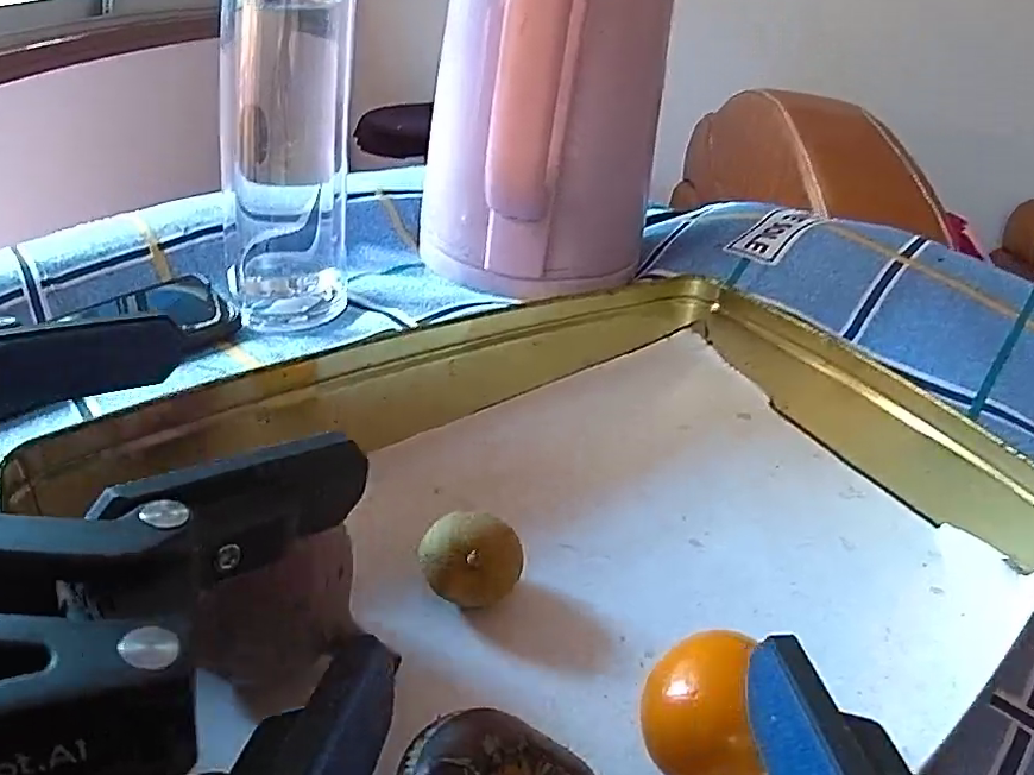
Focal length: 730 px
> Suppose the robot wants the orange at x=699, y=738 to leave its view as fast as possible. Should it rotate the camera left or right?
left
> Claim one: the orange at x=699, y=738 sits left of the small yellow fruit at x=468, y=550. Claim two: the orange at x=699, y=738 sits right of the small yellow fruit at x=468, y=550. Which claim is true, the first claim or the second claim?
the second claim
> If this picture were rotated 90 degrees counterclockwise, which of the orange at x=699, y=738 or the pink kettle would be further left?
the pink kettle
